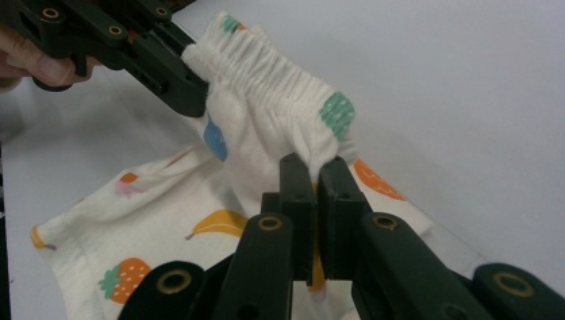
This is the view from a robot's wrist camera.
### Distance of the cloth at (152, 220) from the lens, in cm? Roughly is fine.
17

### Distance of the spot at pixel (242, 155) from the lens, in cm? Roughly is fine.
12

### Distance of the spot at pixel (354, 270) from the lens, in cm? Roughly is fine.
8

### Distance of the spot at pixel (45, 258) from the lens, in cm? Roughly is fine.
16

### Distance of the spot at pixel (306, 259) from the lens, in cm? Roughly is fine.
8

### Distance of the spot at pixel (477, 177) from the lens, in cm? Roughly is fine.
15

